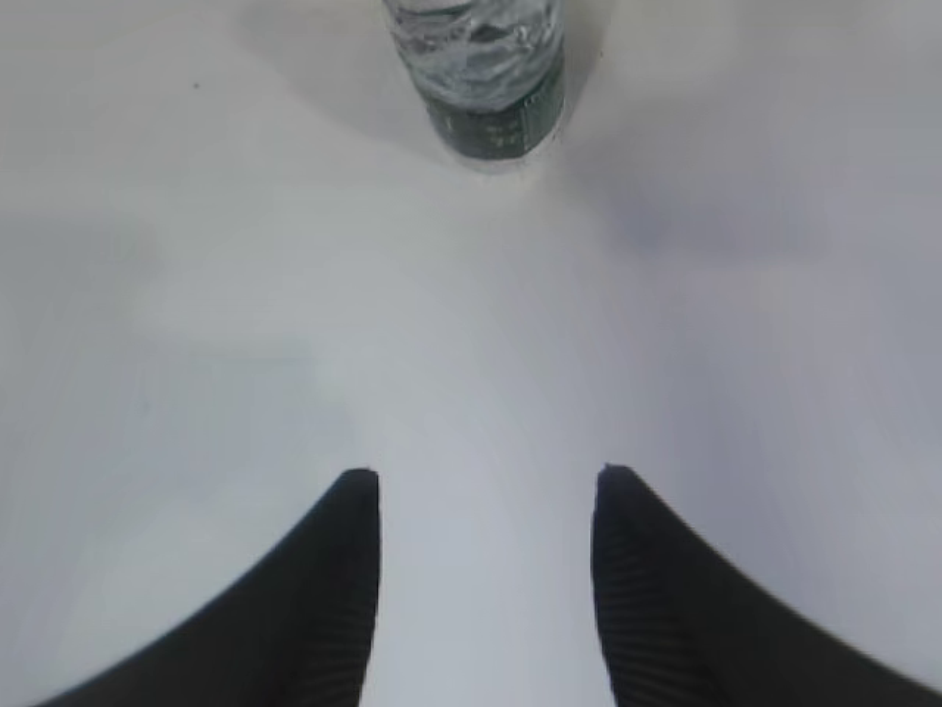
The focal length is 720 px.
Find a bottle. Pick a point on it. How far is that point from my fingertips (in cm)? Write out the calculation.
Where the fingertips would meet: at (485, 520), depth ≈ 12.0 cm
Bottle: at (484, 74), depth ≈ 23.6 cm
Forward = object depth − fingertip depth = 23.6 − 12.0 = 11.6 cm
Right of the fingertips ≈ 0.2 cm
Down from the fingertips ≈ -11.5 cm
Total distance = √(forward² + right² + down²) = √(11.6² + 0.2² + (-11.5)²) = 16.3 cm
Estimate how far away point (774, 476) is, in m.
0.304
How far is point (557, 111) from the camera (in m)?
0.300
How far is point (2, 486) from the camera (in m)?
0.353
